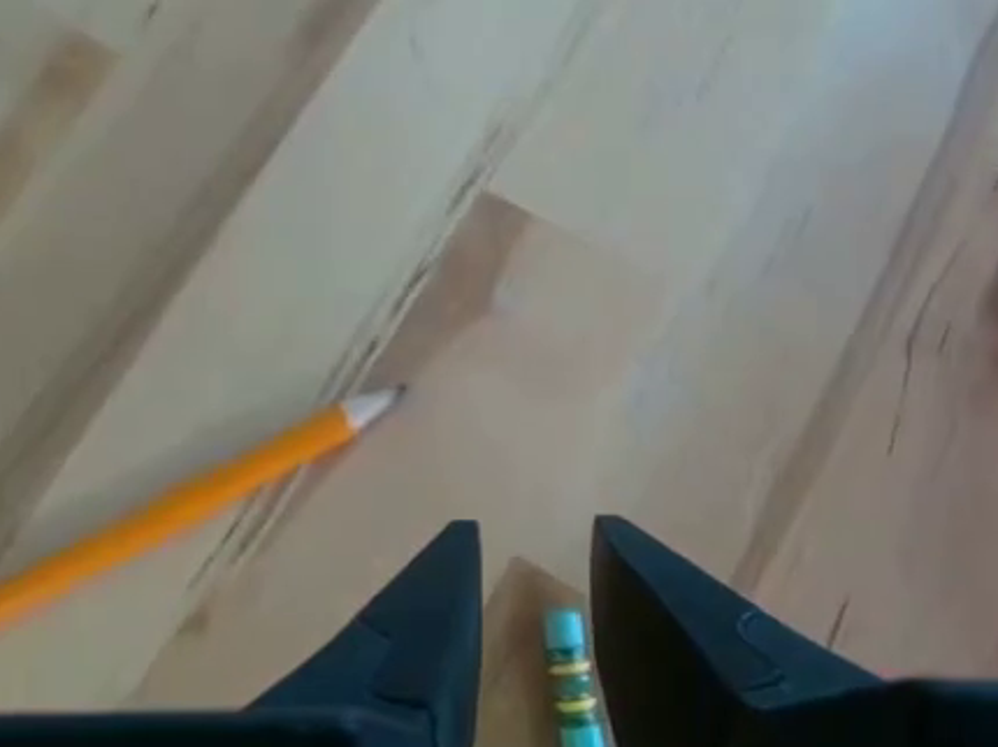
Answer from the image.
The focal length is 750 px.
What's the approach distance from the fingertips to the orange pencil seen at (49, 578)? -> 1.1 inches
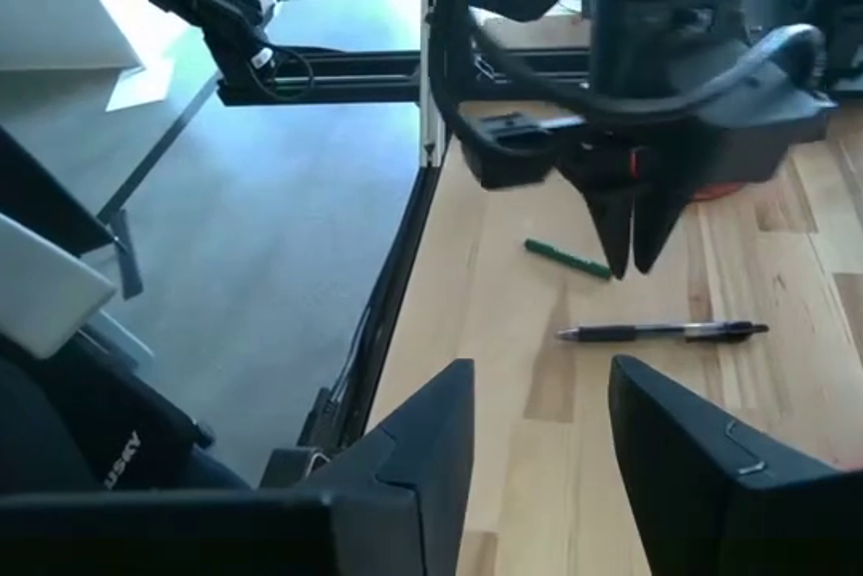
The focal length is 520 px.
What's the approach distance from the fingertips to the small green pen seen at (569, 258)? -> 11.2 inches
